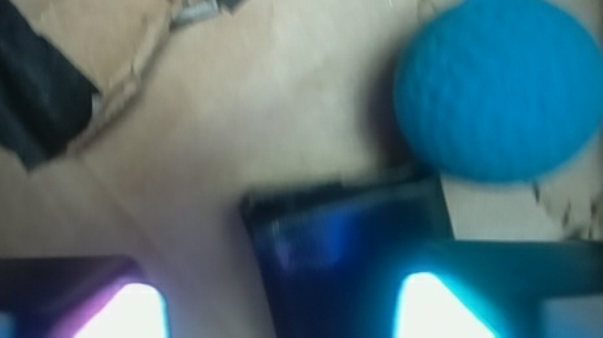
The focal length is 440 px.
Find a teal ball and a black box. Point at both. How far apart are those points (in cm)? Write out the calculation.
Teal ball: pixel (500, 83), depth ≈ 7.5 cm
Black box: pixel (344, 268), depth ≈ 8.8 cm
Gap across the image ≈ 4.4 cm
Depth gap = 8.8 − 7.5 = 1.3 cm
Straight-line distance = √(gap across the image² + depth gap²) = √(4.4² + 1.3²) = 4.6 cm
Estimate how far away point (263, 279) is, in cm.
8.8
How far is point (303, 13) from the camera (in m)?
0.10
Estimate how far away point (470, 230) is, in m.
0.11
